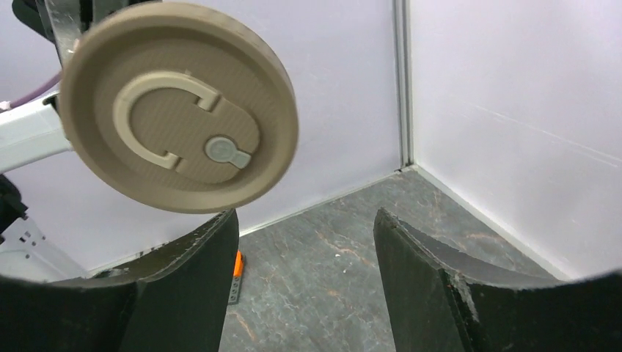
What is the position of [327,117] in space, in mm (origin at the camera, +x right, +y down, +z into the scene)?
(47, -156, 832)

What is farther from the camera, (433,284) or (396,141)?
(396,141)

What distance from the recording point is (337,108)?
82.7cm

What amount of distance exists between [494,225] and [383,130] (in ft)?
1.241

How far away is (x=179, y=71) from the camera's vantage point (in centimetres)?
14.5

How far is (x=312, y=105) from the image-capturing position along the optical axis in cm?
80.1

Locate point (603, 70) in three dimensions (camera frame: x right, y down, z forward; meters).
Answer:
(0.391, -0.143, 0.419)

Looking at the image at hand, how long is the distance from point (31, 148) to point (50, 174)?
0.451 metres

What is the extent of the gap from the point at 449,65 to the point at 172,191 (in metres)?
0.674

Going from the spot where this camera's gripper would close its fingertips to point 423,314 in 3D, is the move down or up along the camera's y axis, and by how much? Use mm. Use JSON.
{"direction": "down", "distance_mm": 20}

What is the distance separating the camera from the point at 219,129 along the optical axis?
162 mm

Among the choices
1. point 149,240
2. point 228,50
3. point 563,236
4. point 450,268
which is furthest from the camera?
point 149,240

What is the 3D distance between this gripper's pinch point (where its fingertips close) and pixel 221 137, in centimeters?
5.9

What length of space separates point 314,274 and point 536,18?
0.592m

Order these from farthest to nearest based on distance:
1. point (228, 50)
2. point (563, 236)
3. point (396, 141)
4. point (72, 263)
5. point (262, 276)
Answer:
point (396, 141)
point (262, 276)
point (563, 236)
point (72, 263)
point (228, 50)

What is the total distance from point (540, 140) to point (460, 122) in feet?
0.613

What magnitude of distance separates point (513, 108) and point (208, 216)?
2.439 feet

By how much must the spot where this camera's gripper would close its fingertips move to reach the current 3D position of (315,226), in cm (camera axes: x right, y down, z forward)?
(1.7, 10.6, 64.5)

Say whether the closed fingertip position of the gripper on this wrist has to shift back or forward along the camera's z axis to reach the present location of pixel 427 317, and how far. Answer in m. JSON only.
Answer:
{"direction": "back", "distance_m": 0.066}

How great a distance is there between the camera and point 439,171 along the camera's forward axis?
2.751ft

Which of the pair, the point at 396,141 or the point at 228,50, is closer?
the point at 228,50

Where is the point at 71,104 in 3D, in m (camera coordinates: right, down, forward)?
(-0.109, -0.033, 0.144)

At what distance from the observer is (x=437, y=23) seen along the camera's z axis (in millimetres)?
674

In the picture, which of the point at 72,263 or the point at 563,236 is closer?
the point at 72,263

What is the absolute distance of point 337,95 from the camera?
2.658ft

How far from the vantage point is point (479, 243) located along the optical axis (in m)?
0.650

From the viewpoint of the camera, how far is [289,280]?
67.1 cm
